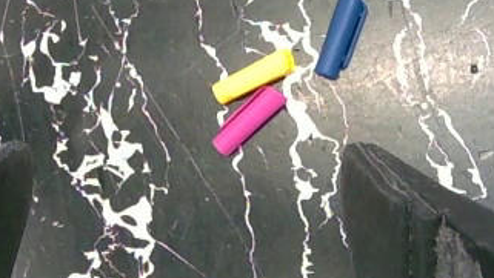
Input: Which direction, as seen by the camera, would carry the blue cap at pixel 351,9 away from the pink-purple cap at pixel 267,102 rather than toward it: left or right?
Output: right
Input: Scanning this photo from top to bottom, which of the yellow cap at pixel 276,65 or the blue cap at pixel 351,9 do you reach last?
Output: the yellow cap
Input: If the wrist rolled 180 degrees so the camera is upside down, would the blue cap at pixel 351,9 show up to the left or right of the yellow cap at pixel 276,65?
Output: left
